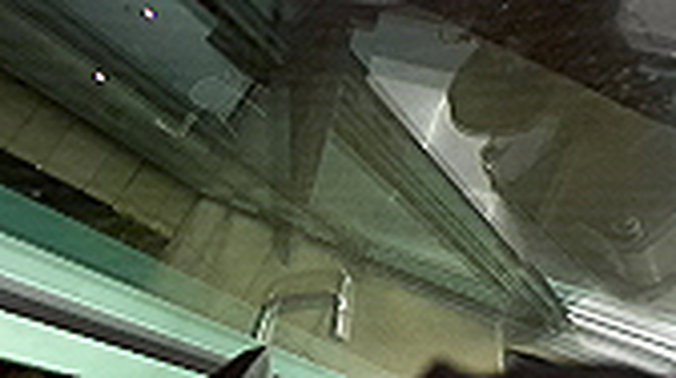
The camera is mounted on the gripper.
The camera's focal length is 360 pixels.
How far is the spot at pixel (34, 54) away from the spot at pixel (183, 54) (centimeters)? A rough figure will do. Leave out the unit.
8
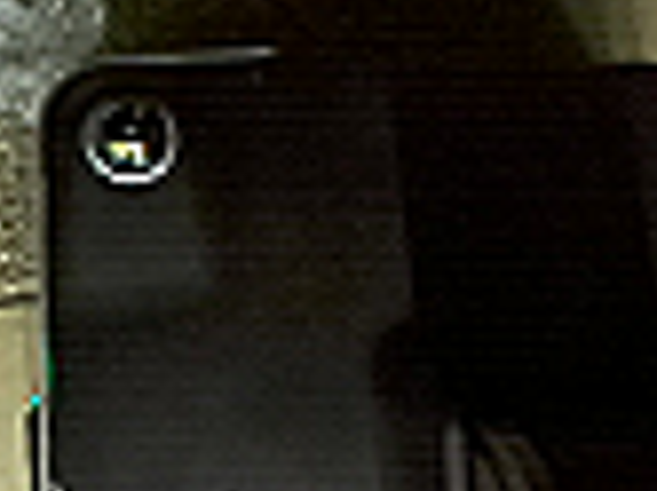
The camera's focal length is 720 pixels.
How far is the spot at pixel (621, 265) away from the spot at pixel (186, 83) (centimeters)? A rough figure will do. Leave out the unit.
32
